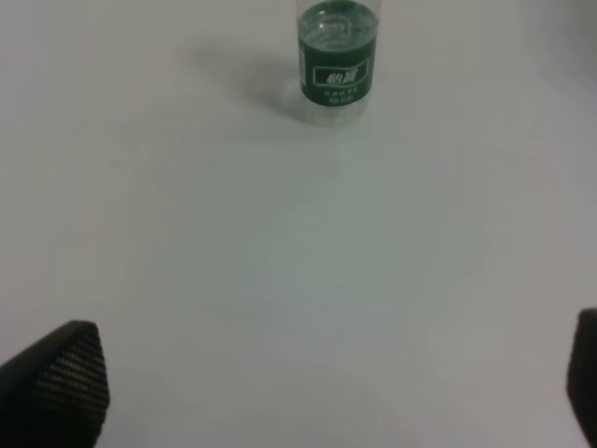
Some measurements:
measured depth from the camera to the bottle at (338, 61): 411 mm
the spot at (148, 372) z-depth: 113 mm
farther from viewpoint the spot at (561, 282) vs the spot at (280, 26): the spot at (280, 26)
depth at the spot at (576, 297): 373 mm
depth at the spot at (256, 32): 551 mm
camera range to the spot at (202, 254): 393 mm
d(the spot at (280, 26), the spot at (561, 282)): 351 mm
